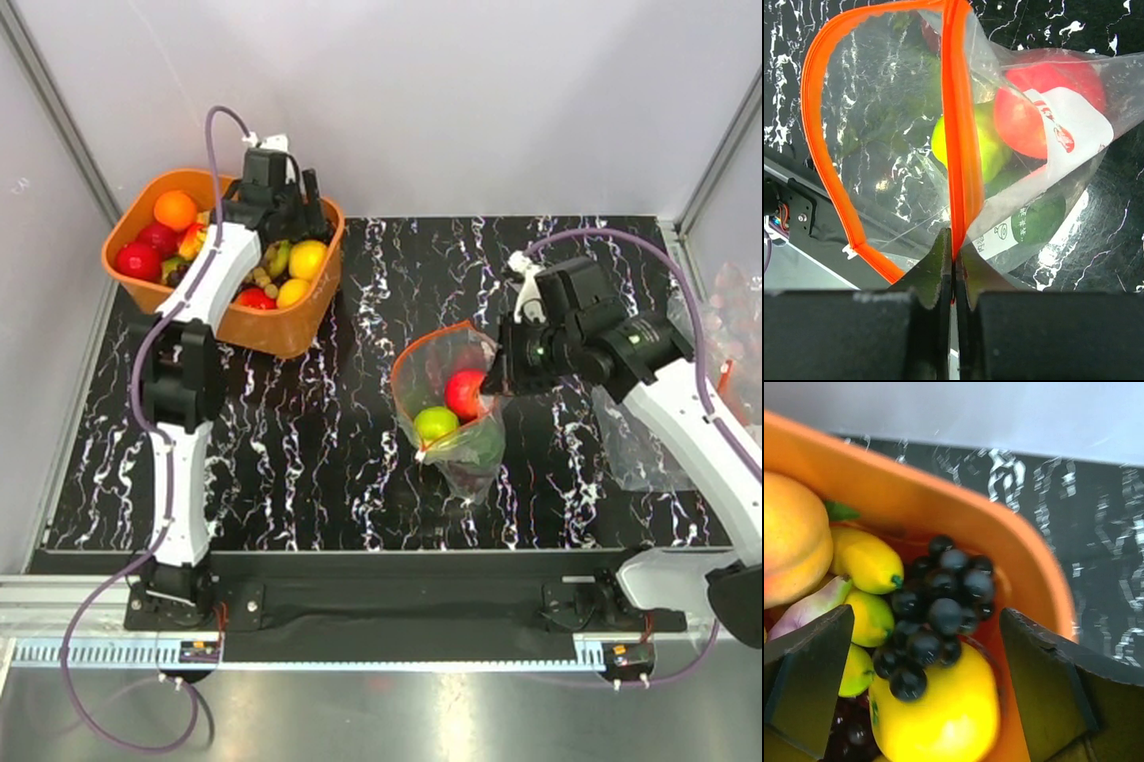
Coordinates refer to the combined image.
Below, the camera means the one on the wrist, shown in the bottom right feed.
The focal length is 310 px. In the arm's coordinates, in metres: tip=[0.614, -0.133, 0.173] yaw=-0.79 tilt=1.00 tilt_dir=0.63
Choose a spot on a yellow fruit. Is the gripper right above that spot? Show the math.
Yellow fruit: at (937, 714)
Spot straight below the gripper: (927, 615)
Offset right in the image ≈ 0.008 m
Offset up in the image ≈ -0.050 m
Image right, in the arm's axes = (cos(yaw), sin(yaw)) = (cos(-0.79), sin(-0.79)) = (0.704, -0.710)
Image up, in the arm's axes = (-sin(yaw), cos(yaw)) = (0.710, 0.704)
Move = offset right · image right + offset up · image up = 0.008 · (0.704, -0.710) + (-0.050) · (0.710, 0.704) = (-0.030, -0.041) m
New position = tip + move = (0.614, -0.133) + (-0.030, -0.041) = (0.584, -0.174) m
Length of the move = √((-0.030)² + (-0.041)²) = 0.051 m
Lined up (within 0.02 m)? 0.051 ≥ 0.02, so no
